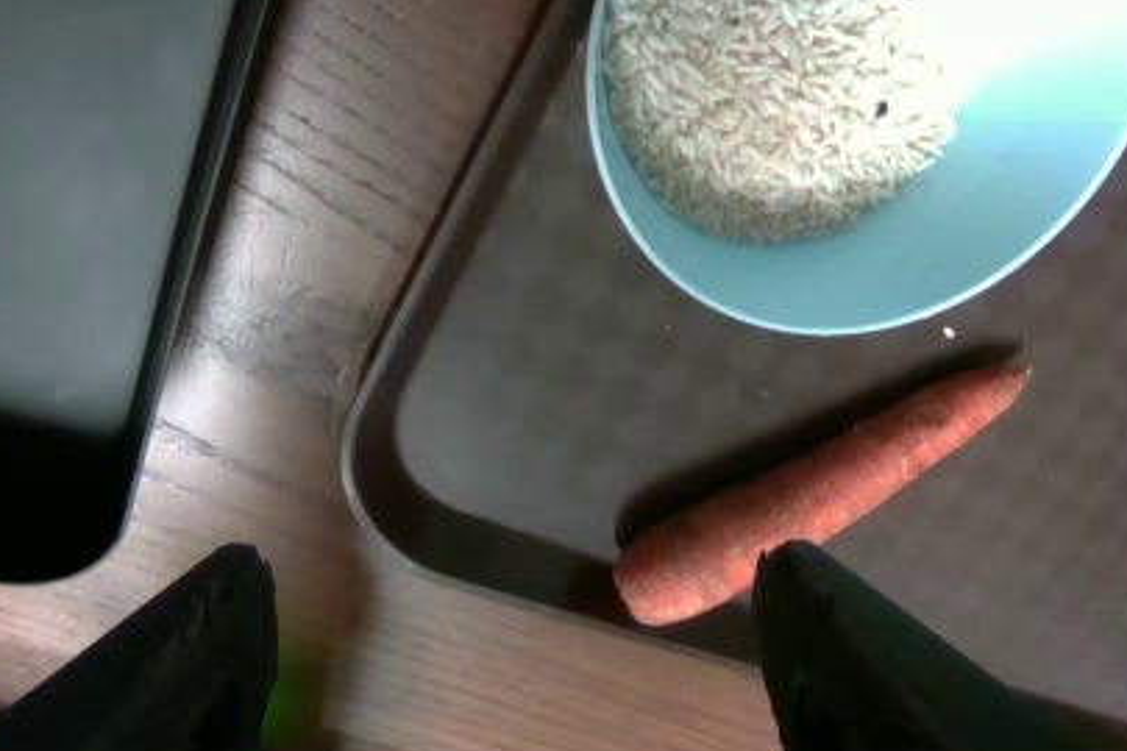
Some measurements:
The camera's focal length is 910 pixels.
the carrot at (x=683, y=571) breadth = 23 millimetres
